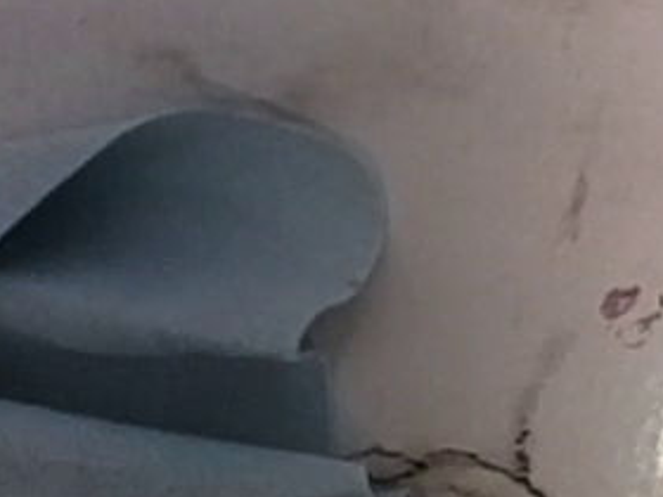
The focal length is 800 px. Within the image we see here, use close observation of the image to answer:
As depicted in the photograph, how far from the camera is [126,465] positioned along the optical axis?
9.4cm

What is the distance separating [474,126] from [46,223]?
1.90 inches

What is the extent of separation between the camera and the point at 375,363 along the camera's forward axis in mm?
90

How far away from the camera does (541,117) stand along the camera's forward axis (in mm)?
81

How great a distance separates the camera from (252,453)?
9.2 cm

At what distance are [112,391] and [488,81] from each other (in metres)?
0.056

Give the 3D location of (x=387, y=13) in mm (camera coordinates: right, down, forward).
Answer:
(6, -24, 80)

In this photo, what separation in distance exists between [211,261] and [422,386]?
0.028 m

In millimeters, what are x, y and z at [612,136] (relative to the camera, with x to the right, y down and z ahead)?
(30, -12, 80)

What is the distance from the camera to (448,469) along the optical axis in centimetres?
9.3

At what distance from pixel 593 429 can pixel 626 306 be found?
1.6 centimetres

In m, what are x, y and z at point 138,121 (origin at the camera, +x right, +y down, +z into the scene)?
(-0.020, -0.013, 0.079)

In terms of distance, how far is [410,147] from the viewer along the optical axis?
8.4 centimetres

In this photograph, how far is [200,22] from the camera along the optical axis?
0.273 ft

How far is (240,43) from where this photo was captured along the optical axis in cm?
8.3

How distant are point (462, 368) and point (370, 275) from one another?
0.015m

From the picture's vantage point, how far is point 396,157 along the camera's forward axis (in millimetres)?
84

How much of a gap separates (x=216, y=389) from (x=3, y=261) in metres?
0.028
